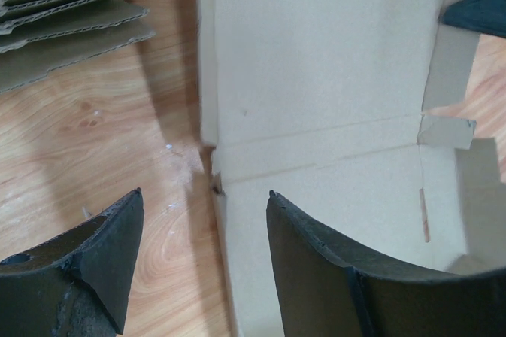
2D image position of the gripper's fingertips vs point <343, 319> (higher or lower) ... higher
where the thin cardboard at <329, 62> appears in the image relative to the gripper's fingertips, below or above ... above
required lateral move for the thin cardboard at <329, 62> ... right
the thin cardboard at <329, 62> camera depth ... 9.5 inches
